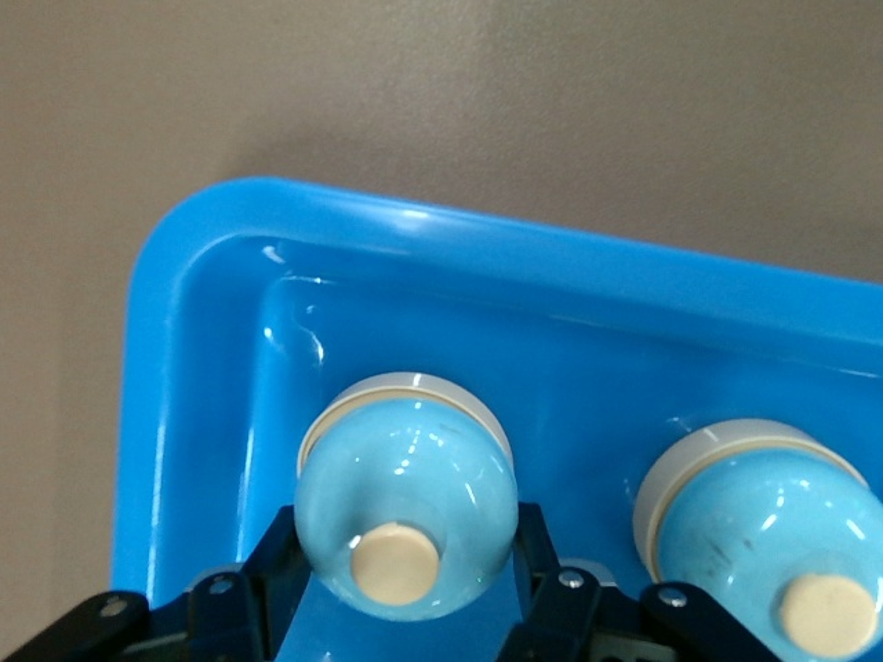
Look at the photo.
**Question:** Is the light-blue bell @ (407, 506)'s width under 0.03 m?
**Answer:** no

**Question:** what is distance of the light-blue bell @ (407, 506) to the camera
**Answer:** The camera is 12.2 cm from the light-blue bell @ (407, 506).

